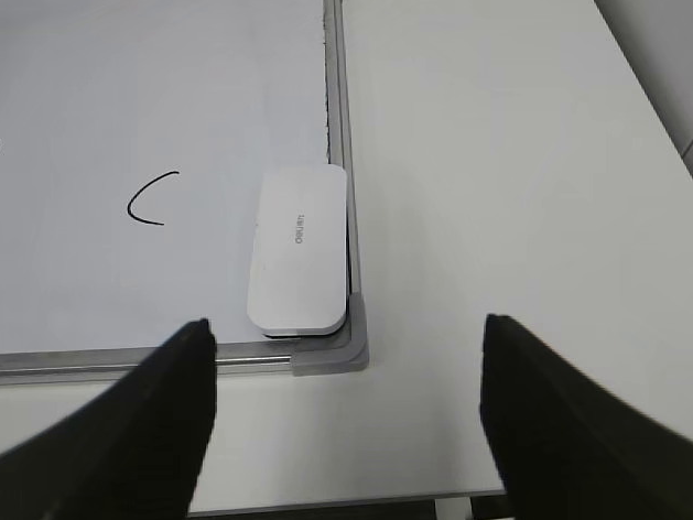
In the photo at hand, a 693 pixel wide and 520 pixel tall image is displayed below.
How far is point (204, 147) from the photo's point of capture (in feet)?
1.459

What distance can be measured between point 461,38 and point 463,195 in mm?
208

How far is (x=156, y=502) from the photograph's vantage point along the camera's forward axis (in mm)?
90

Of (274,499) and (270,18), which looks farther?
(270,18)

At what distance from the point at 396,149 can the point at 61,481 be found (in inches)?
16.05

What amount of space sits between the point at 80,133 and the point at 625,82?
48.3cm

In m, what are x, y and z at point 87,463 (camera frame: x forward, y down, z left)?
(0.071, 0.026, 0.033)

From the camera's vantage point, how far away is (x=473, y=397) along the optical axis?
32.8cm

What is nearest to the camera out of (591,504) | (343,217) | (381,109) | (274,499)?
(591,504)

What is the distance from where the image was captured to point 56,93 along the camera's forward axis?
0.490m

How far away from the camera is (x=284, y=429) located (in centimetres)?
32.1

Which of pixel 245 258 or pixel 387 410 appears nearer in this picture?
pixel 387 410

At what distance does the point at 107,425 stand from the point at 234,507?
0.248 meters

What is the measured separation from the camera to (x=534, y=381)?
3.55 inches

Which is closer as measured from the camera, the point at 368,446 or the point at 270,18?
the point at 368,446

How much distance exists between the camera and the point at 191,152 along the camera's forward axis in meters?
0.442

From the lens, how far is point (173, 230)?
0.397 meters

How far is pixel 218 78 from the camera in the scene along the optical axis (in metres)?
0.495

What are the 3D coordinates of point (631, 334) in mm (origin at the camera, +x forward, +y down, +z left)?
(348, 47, -182)

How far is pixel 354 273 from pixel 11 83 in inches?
15.06

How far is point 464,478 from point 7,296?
0.316m

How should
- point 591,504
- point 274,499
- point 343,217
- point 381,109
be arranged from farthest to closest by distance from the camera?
point 381,109 > point 343,217 > point 274,499 > point 591,504

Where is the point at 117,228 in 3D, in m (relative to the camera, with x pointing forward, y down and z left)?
(0.400, -0.023, 0.168)
